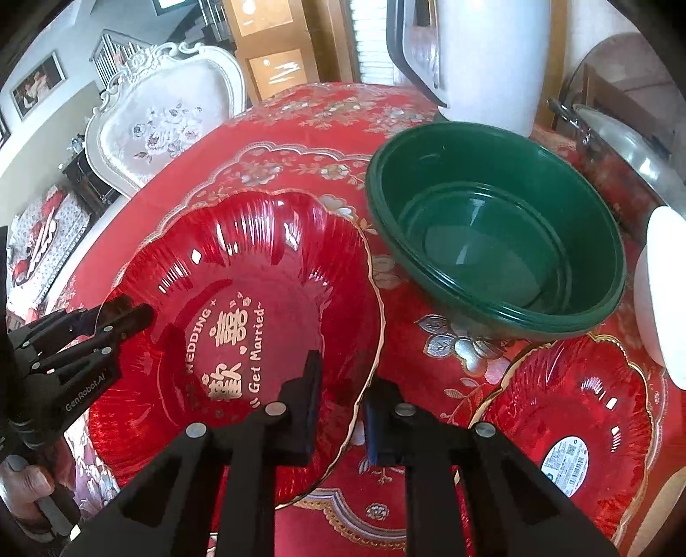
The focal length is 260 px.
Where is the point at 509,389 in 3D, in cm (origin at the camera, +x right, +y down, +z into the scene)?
(9.9, 5.8, 12.5)

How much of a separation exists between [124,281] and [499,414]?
0.881 feet

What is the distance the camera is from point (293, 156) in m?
0.28

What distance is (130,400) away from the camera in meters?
0.12

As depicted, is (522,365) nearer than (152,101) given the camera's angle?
Yes

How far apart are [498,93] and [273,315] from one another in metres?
0.34

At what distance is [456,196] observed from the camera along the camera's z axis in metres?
0.20

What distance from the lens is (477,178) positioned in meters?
0.20

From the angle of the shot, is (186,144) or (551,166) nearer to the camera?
(551,166)

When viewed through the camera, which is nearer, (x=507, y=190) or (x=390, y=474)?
(x=390, y=474)

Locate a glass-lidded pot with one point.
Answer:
(621, 154)

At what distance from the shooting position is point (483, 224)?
19.1 centimetres

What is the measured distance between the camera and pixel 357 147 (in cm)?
27.3

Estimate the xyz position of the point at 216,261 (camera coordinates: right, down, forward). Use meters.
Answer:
(-0.096, -0.023, 0.188)

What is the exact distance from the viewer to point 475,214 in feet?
0.65

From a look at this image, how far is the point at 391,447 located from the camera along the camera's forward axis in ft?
0.22

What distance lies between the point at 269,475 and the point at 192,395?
124mm

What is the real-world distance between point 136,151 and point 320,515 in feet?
2.76
